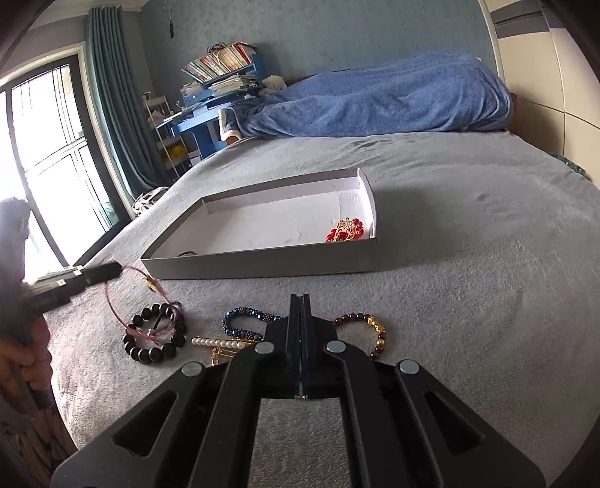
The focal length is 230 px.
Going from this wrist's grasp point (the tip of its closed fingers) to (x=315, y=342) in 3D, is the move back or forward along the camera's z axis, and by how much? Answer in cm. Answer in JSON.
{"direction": "back", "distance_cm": 4.5}

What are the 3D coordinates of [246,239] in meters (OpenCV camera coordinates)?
(-0.068, -0.010, 0.304)

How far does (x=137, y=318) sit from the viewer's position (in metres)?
0.21

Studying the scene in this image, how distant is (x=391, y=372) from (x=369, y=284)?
0.426 ft

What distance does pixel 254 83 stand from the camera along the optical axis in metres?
1.34

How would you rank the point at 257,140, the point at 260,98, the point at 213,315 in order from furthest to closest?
the point at 260,98, the point at 257,140, the point at 213,315

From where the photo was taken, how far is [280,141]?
0.94 meters

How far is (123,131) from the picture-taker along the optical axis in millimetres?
1381

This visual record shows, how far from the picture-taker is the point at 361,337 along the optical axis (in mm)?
153

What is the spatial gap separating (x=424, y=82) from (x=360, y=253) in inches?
38.58

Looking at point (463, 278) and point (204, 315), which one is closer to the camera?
point (463, 278)

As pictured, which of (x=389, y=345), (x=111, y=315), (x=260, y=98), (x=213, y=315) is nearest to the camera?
(x=389, y=345)

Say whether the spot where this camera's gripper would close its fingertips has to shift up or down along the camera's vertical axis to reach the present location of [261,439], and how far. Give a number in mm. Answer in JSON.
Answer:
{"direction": "down", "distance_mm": 80}

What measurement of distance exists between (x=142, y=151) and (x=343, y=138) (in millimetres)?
1870

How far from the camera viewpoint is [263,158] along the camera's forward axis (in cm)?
70.5

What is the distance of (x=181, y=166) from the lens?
6.616 ft

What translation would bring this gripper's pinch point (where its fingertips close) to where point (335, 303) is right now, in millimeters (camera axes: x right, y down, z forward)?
(30, 11, 57)

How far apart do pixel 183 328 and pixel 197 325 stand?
14 mm

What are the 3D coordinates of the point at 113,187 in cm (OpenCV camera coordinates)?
(-171.2, -55.1, 159.0)

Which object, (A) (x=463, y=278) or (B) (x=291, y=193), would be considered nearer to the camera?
(A) (x=463, y=278)

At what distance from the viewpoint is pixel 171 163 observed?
6.317 ft

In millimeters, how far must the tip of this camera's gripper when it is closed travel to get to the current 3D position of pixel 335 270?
88

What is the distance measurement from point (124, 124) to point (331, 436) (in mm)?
2303

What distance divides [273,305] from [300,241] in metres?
0.10

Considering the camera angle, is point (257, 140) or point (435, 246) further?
point (257, 140)

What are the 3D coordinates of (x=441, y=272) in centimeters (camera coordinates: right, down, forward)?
(13.0, 2.3, 17.9)

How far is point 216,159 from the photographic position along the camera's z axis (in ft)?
2.59
